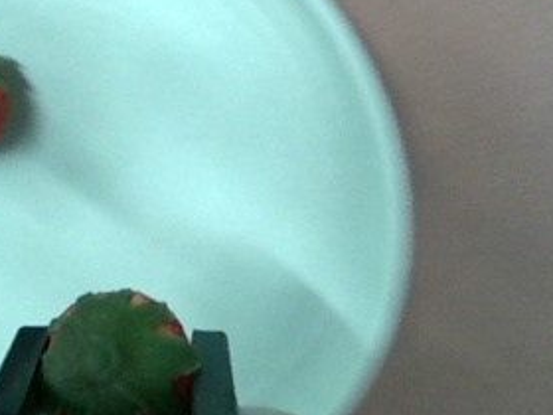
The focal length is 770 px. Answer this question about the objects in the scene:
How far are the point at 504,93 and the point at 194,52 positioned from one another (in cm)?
8.4

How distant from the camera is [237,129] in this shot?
0.215 m

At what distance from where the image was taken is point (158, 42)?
0.208 m

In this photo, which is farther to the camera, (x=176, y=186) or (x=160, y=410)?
(x=176, y=186)

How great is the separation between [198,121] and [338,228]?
0.160 feet

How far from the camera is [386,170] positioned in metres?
0.197

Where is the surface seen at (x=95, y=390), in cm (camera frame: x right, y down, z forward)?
(-3.4, 3.3, 14.3)

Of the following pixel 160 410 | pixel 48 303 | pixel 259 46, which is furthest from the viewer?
pixel 48 303

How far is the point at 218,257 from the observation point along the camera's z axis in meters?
0.230

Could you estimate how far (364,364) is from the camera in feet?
0.707

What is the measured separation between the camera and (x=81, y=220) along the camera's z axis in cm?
22.9

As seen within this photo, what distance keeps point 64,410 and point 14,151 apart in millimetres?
103

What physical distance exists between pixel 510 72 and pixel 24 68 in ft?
0.443

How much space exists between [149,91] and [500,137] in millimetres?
97

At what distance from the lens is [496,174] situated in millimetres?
222

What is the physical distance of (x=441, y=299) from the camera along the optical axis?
0.237 m

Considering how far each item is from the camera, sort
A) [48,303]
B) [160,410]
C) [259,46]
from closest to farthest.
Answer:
[160,410], [259,46], [48,303]

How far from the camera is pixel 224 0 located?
7.87 inches

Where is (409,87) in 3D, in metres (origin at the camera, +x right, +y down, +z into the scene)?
(0.036, -0.033, 0.214)

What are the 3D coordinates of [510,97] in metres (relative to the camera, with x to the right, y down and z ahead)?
(0.062, -0.030, 0.214)

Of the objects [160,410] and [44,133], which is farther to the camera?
[44,133]

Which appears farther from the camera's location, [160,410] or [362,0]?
[362,0]

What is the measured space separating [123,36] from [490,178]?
11.0 centimetres
